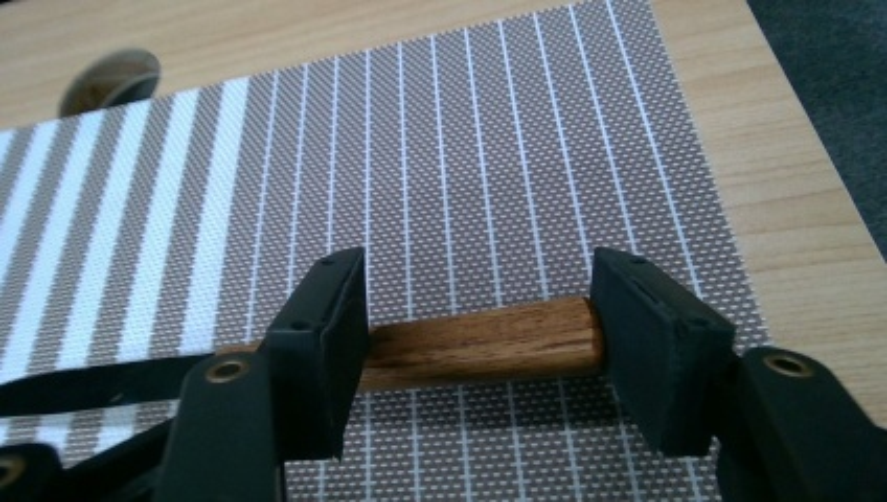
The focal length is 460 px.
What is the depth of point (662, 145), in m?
0.137
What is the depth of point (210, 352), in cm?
13.8
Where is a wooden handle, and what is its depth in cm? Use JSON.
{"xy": [482, 339], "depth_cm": 9.3}
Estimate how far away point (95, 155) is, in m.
0.184
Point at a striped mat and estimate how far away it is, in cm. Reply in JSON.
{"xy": [471, 157], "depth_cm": 14.9}
